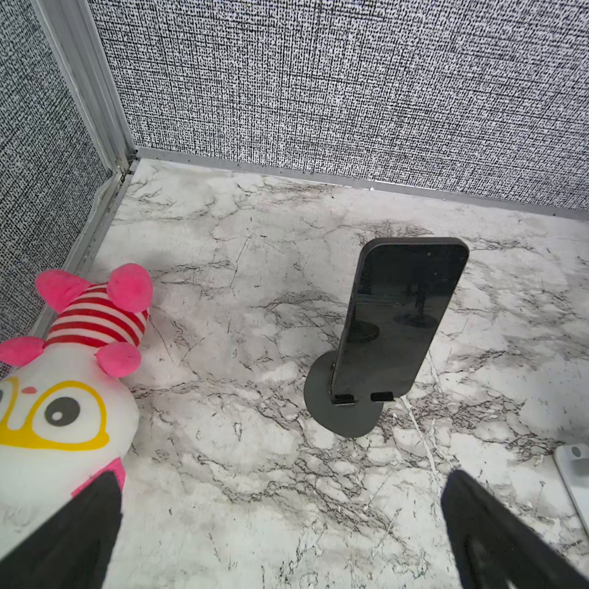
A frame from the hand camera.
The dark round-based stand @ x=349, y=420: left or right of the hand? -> Right
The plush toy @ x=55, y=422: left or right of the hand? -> Left
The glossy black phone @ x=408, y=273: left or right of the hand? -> Right
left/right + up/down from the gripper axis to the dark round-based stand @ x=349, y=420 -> Right by 7.4 centimeters and down by 16.2 centimeters
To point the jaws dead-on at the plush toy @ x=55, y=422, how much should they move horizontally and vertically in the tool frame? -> Left by 16.2 centimeters and down by 9.3 centimeters
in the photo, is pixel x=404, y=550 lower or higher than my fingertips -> Lower
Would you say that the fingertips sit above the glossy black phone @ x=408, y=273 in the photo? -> No
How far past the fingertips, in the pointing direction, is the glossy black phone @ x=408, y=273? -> 13.7 centimeters
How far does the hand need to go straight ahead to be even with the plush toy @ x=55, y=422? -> 11.8 centimeters
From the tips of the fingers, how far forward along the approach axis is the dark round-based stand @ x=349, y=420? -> 18.6 centimeters
